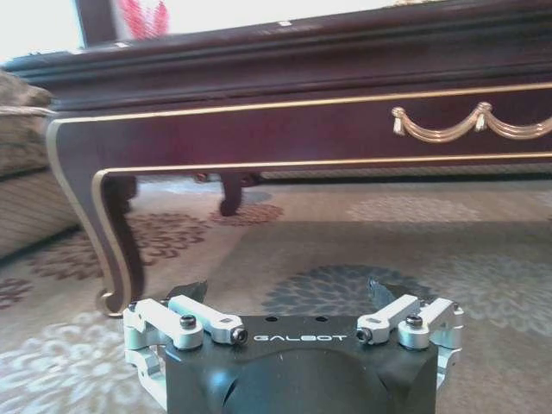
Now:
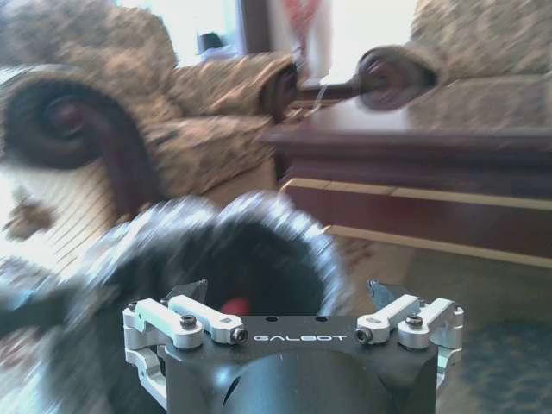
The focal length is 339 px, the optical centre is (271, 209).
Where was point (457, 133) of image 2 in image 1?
[193, 35]
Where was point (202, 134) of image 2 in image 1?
out of view
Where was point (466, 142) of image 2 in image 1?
[199, 41]
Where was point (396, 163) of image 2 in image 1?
[151, 79]
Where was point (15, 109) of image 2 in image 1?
out of view
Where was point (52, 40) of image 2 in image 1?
out of view
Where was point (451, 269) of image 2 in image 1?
[275, 241]
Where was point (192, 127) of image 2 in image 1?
out of view
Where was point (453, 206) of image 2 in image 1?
[210, 119]
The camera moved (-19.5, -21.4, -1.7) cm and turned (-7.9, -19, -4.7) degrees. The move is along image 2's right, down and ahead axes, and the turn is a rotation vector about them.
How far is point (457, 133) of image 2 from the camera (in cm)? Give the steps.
In image 1: (193, 35)
Lens distortion: small
Without the rotation = (193, 35) rotated by (7.9, 19, 4.7) degrees = (323, -28)
Parallax in y = -28 − 133 = -161 px
Pixels from centre = -28 − 209 = -237 px
Depth = (focal length × move down − pixels from centre × move ahead) / parallax = (339 × (-21.4) − (-237) × (-1.7)) / (-161) = (-7254.6 − 402.9) / (-161) = -7657.5 / (-161) = 47.6 cm
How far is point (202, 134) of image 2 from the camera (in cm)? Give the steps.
In image 1: out of view, so can't triangulate
Depth ≈ 106.8 cm
